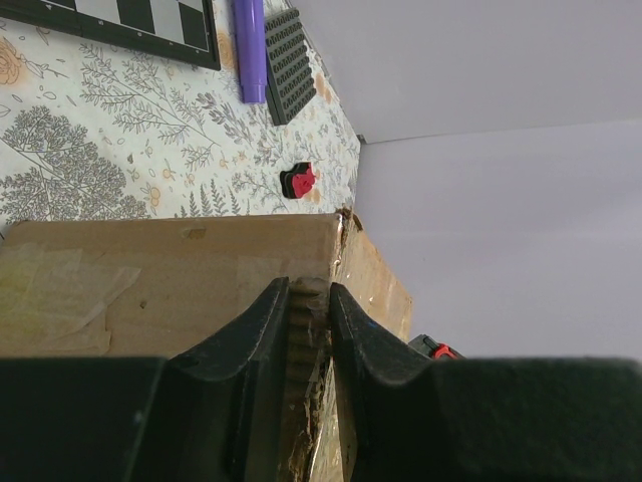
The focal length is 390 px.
Input: Tell me how far it is between point 158,257 and point 236,228. Answer in cm.
Output: 3.9
Input: Point 236,228: how much farther than point 250,464, in cm?
Output: 10.3
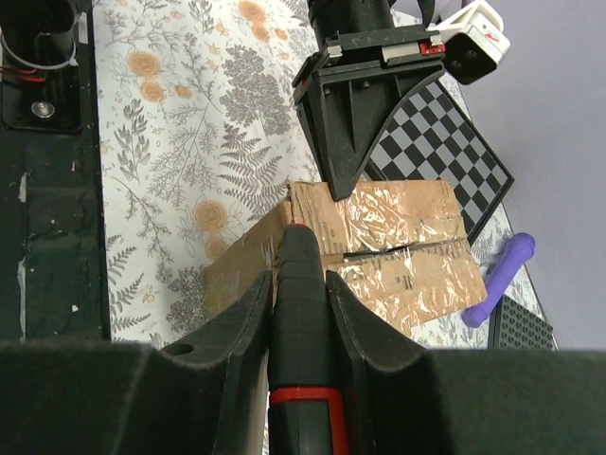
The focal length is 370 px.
Input: Tell me how far it is between point 550,63 and point 484,111. Answer in cm.
Output: 14.3
Input: Point 550,63: how much farther than point 186,223, in cm?
Output: 25.6
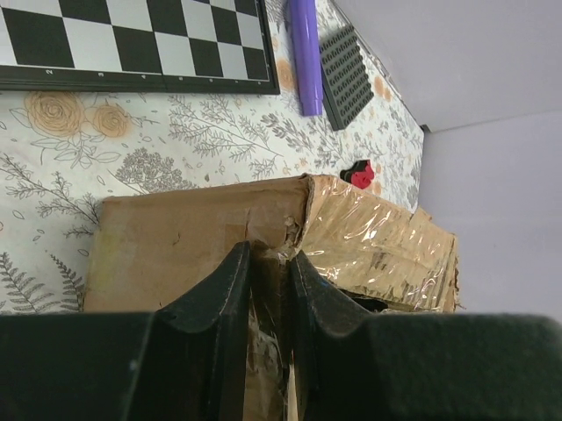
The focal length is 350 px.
Input: Tell me how far it is between point 254,205 and point 63,24. Answer in cm.
Output: 21.5
